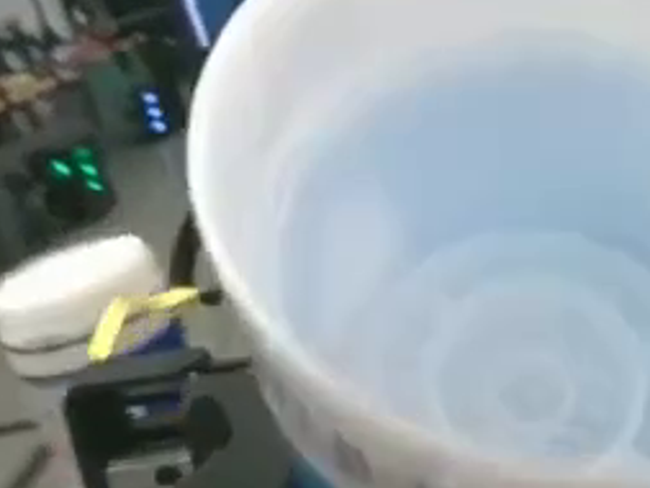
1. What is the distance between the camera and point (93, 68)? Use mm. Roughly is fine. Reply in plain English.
The distance between the lens and point (93, 68) is 5294 millimetres.
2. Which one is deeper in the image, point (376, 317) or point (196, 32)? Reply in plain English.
Out of point (196, 32) and point (376, 317), the one further from the camera is point (196, 32).
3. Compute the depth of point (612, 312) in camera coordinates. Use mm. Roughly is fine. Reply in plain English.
The distance from the camera to point (612, 312) comes out to 88 millimetres.
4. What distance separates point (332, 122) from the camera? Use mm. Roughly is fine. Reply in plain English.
Looking through the camera, point (332, 122) is about 80 millimetres away.
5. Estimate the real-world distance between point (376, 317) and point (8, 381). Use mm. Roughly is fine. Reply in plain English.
Measured in 3D, the distance from point (376, 317) to point (8, 381) is 3339 millimetres.
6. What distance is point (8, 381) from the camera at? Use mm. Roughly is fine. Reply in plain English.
Along the camera's viewing axis, point (8, 381) is 3185 millimetres out.
